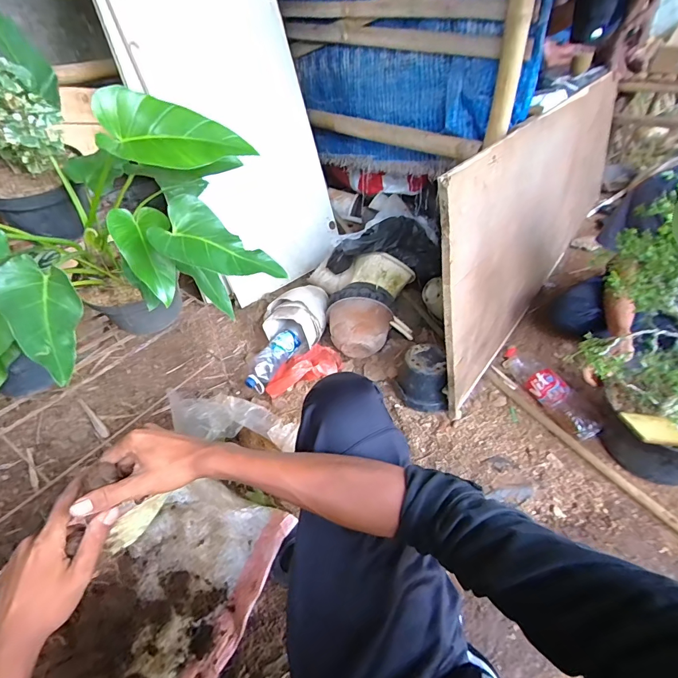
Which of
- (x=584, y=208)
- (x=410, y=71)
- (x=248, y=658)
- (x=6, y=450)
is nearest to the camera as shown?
(x=248, y=658)

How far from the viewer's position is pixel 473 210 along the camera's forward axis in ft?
2.77

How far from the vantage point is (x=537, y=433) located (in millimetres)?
1013

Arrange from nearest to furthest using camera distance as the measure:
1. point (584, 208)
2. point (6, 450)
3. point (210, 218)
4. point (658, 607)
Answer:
point (658, 607), point (210, 218), point (6, 450), point (584, 208)

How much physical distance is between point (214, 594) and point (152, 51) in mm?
1445

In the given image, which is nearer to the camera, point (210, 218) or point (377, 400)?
point (377, 400)

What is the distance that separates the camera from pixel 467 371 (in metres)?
1.04

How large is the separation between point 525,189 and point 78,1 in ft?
5.53

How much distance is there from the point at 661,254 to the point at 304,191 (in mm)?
1265

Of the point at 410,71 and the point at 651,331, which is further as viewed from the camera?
the point at 410,71

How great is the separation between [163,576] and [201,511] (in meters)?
0.14

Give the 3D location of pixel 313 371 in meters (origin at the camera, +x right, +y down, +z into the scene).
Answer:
(-0.076, 0.098, 1.144)

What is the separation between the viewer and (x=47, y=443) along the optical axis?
111.5cm

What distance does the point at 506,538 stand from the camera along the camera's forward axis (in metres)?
0.30

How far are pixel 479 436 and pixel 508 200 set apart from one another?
0.61 meters

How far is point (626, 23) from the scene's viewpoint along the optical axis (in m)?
1.67

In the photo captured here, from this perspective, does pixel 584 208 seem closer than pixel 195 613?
No

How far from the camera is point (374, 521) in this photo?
15.06 inches

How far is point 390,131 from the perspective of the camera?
1381mm

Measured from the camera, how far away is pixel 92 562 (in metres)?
0.38

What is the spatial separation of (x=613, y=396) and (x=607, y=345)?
0.644ft

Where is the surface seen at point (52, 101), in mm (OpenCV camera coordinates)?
(-552, -457, 744)

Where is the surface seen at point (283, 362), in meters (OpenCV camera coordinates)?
(-0.178, 0.076, 1.238)
